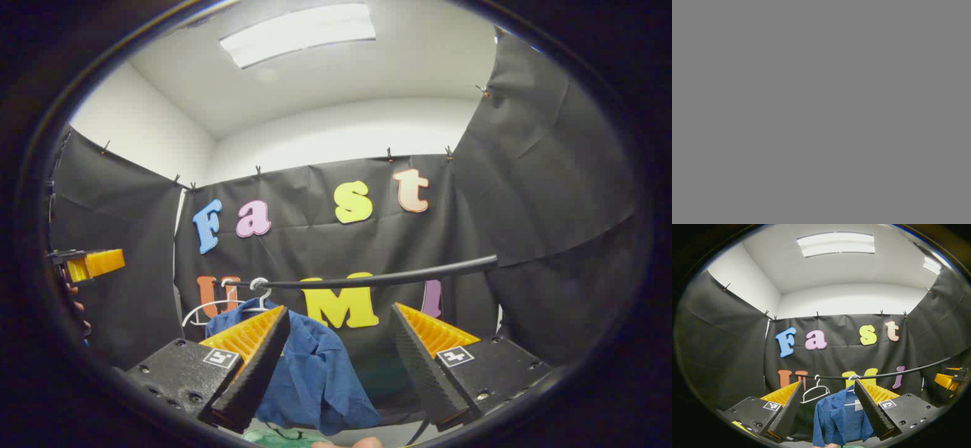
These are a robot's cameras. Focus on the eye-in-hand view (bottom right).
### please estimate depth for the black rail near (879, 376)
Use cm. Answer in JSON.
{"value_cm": 35}

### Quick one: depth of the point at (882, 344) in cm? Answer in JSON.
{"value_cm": 84}

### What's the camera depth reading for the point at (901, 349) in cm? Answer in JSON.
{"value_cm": 74}

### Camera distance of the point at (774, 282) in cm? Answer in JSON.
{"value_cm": 192}

